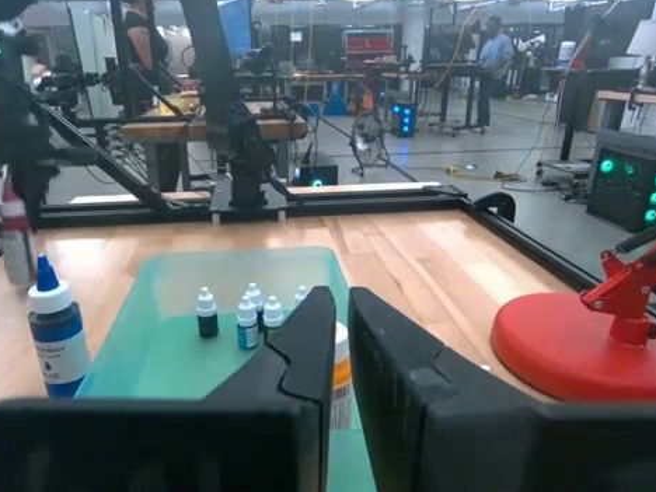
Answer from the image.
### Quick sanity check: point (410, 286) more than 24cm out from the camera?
yes

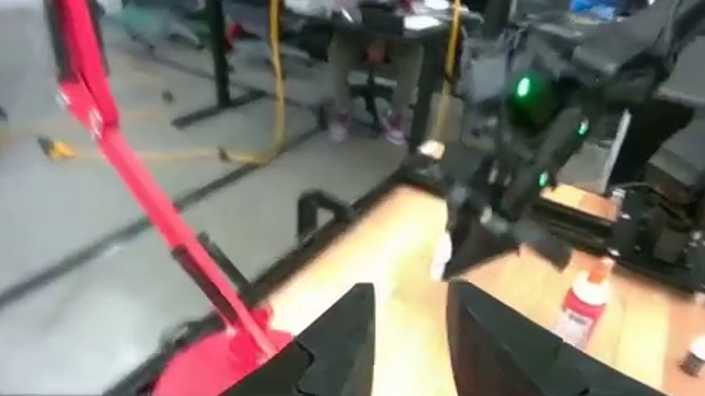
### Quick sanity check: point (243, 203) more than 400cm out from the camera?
no

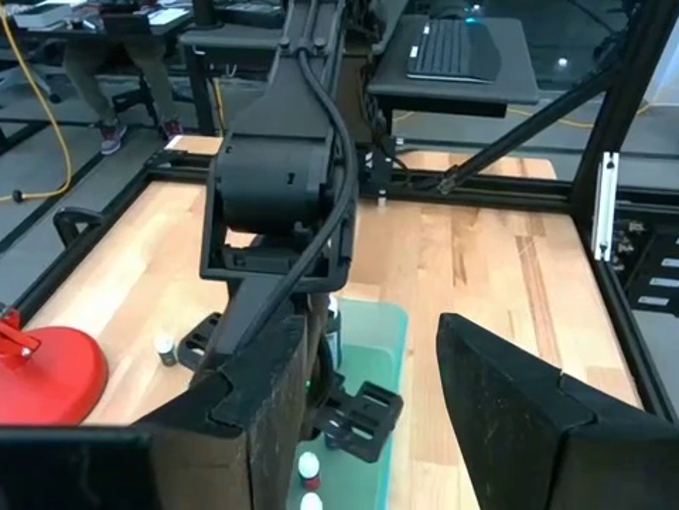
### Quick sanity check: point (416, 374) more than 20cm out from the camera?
yes

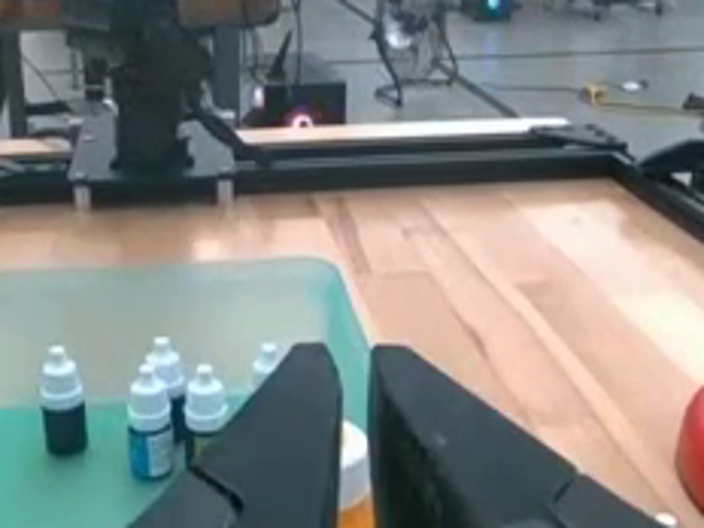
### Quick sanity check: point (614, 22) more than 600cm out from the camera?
no

